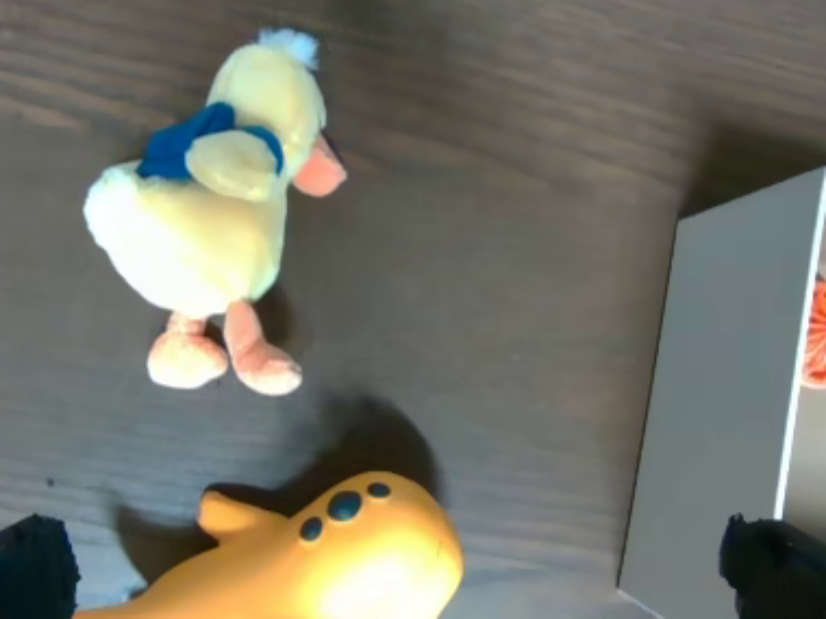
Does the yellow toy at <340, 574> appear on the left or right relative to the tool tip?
Hmm, left.
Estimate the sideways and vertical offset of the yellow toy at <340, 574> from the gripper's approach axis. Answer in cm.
Shift 2.0 cm left and 12.9 cm down.
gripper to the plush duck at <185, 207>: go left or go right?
Easy: left.
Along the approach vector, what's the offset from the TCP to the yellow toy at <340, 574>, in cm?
Approx. 11.8 cm.
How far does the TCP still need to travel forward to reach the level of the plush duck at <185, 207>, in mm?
181 mm forward.
